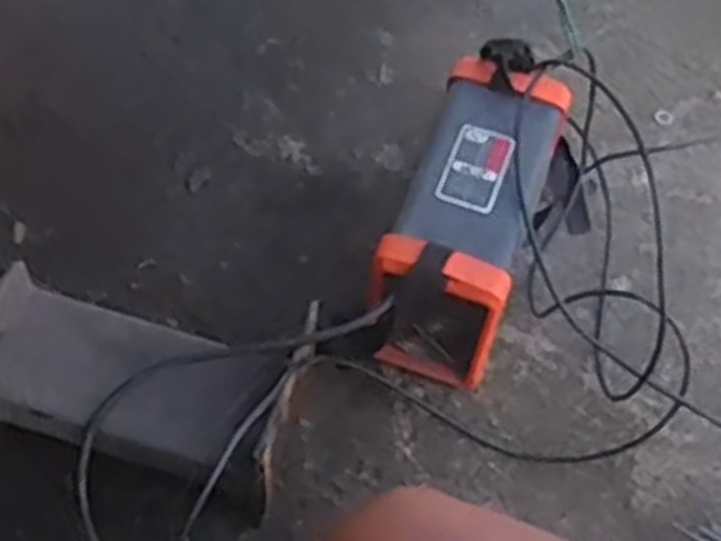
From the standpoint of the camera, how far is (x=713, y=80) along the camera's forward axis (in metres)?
1.097

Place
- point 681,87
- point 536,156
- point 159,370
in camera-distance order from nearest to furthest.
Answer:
1. point 159,370
2. point 536,156
3. point 681,87

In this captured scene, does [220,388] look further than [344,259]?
No

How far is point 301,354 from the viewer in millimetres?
792

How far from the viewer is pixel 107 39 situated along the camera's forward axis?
111.1 centimetres

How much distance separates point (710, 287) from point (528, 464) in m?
0.250

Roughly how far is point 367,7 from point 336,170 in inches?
9.10

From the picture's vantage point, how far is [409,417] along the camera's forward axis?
89.5 cm

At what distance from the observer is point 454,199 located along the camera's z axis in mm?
827

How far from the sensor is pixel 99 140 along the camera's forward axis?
1043 mm

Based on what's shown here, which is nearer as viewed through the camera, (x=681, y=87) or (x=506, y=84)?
(x=506, y=84)

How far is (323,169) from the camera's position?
3.368 feet

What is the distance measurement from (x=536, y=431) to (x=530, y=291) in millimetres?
124

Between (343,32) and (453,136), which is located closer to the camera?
(453,136)

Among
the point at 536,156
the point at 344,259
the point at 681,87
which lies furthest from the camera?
the point at 681,87

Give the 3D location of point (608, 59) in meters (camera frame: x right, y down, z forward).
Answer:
(0.264, -0.224, 1.123)

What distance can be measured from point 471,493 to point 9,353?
38.2 cm

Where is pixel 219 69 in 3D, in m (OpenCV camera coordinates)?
(-0.145, -0.207, 1.092)

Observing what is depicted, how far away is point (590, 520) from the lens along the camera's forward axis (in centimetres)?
85.5

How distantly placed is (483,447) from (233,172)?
36.2cm

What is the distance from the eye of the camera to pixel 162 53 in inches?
43.47

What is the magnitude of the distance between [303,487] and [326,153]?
340mm

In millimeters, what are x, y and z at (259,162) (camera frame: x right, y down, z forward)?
(-99, -106, 1036)
